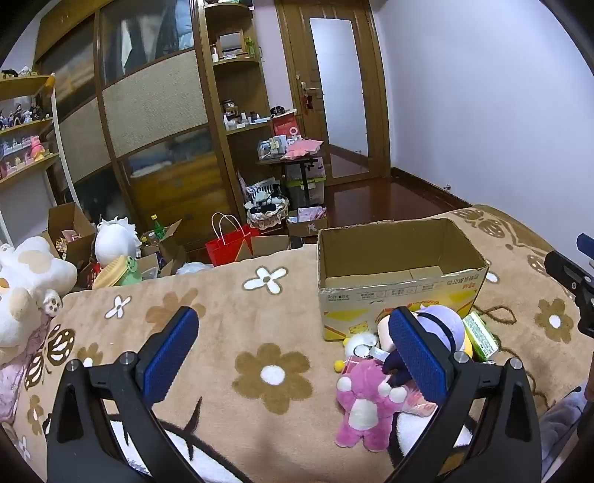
the door at pixel (334,93) range from camera (m)	1.700
depth reading for the green tissue pack (m)	0.207
estimated 3D distance, the spot at pixel (290,346) to the open cardboard box at pixel (401,294) (m)	0.181
the spot at pixel (402,62) depth estimate (m)	1.368
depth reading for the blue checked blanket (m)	Blue checked blanket not visible.
